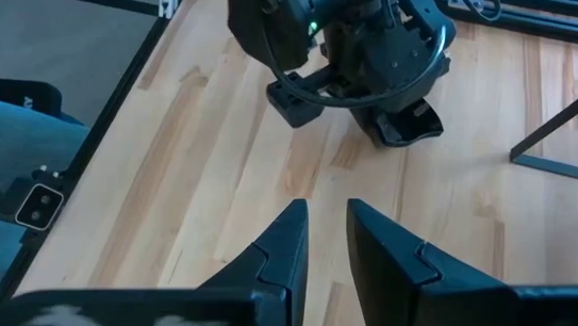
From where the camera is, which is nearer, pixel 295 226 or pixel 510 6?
pixel 295 226

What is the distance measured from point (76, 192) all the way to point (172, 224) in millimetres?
126

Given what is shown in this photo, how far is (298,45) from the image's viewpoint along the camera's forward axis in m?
0.222

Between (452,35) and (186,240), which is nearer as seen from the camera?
(452,35)

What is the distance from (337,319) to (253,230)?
12.8 centimetres

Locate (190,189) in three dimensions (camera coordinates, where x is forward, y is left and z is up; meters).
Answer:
(0.412, 0.116, -0.031)

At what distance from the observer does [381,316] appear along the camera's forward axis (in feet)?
0.249

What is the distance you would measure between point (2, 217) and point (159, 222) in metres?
0.145

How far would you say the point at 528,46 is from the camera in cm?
48.4

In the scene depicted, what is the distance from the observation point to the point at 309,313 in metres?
0.354

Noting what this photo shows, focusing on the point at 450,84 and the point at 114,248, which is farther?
the point at 450,84

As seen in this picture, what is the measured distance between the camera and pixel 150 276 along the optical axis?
374 millimetres

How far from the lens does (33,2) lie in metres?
1.751

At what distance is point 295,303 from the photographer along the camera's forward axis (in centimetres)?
6.9

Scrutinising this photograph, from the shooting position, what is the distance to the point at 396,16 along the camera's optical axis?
0.281 meters

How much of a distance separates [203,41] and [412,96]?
34.3 cm

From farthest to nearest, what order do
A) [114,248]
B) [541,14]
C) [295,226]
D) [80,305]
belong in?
[541,14] → [114,248] → [295,226] → [80,305]

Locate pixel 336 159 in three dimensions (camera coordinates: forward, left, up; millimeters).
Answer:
(423, -59, 5)

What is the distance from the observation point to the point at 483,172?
409 millimetres

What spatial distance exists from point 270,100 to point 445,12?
1.170ft

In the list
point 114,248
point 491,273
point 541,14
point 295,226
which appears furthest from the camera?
point 541,14

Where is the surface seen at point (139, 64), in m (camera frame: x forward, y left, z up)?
(0.491, 0.209, 0.138)

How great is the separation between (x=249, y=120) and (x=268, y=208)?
4.70 inches
